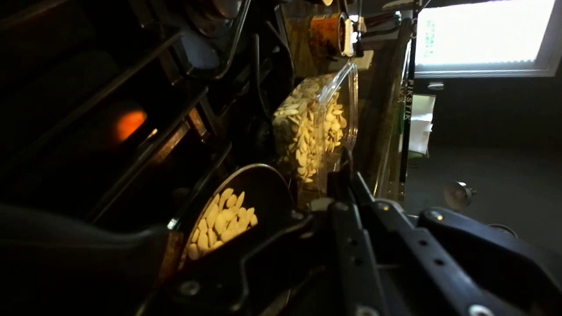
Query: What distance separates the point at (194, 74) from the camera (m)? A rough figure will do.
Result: Somewhere near 0.29 m.
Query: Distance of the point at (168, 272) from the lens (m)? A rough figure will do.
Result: The point at (168, 272) sits about 0.20 m away.
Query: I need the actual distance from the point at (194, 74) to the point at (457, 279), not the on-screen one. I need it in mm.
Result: 266 mm
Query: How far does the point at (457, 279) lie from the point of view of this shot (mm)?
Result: 79 mm from the camera.
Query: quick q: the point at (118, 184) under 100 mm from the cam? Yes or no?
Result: no
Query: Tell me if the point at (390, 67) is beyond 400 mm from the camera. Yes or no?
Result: yes
